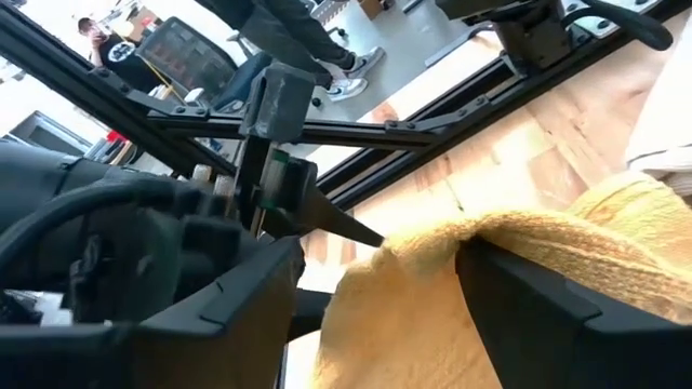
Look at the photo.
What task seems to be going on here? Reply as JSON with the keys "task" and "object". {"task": "gripping or folding cloth", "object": "yellow towel"}
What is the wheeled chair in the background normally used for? It is normally used for sitting on, such as at a desk.
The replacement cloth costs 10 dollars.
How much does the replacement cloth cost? 10 dollars
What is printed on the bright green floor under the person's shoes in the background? The floor is grey, not green.
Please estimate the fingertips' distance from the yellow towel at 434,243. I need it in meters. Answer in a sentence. Measured from the fingertips, the yellow towel at 434,243 is 0.020 metres away.
